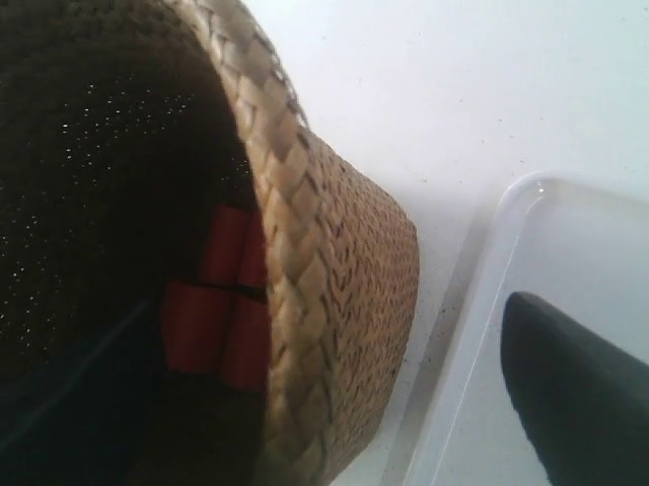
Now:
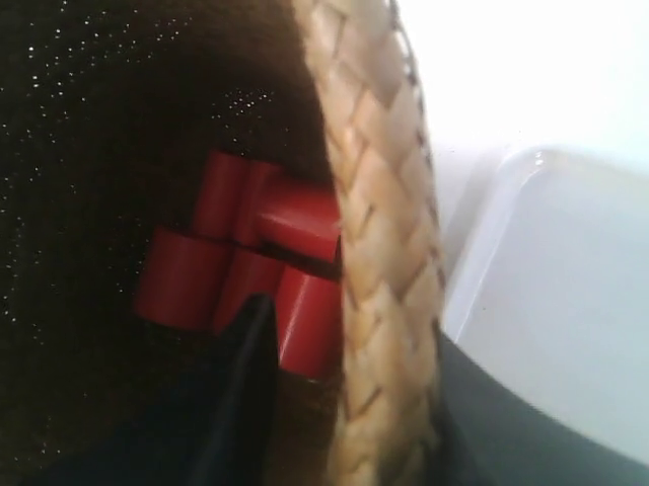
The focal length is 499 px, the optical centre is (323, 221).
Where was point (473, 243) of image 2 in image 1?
[482, 269]
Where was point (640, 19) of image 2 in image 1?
[628, 57]
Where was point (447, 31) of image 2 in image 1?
[449, 74]
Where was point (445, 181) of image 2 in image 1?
[453, 212]
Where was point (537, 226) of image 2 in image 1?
[543, 251]
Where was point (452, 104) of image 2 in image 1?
[457, 140]
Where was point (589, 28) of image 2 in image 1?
[581, 67]
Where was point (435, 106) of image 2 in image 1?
[441, 142]
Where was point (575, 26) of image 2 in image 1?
[568, 65]
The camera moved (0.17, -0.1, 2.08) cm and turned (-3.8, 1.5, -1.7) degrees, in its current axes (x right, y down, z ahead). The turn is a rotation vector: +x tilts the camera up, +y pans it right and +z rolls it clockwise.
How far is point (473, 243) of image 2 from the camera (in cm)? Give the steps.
Match in image 1: (482, 269)
Lens distortion: small
Without the rotation = (482, 269) rotated by (3.8, -1.5, 1.7) degrees = (466, 240)
Disparity in x = 466 - 473 = -7 px, too small to triangulate
Estimated depth ~ 29.3 cm
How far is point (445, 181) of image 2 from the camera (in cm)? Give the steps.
Match in image 1: (453, 212)
Lens distortion: small
Without the rotation = (453, 212) rotated by (3.8, -1.5, 1.7) degrees = (440, 183)
Disparity in x = 440 - 445 = -5 px, too small to triangulate
Estimated depth ~ 30.5 cm
